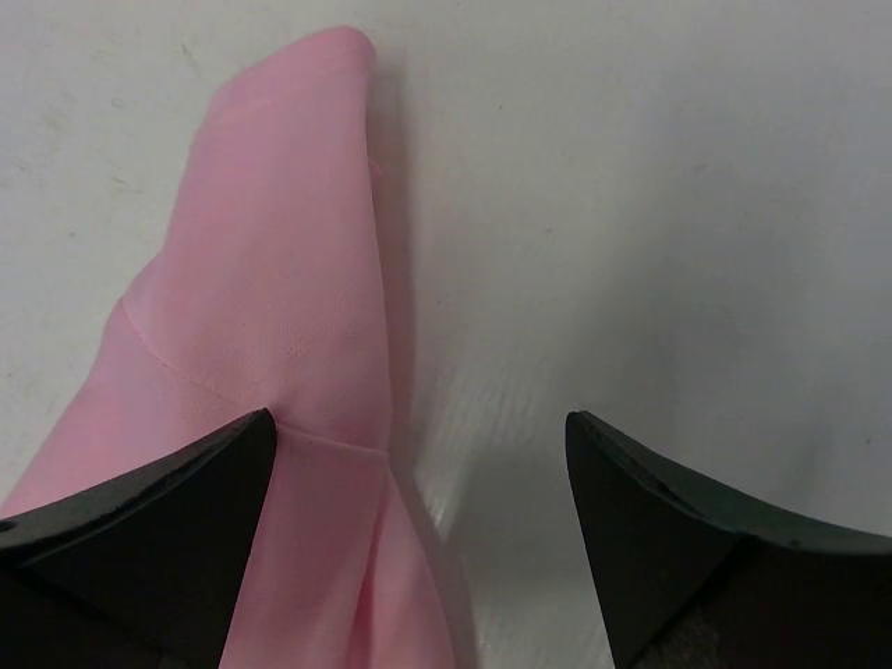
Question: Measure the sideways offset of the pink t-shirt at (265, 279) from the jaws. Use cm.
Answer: left: 4.8 centimetres

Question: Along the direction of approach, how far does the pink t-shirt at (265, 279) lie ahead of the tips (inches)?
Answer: 1.3 inches

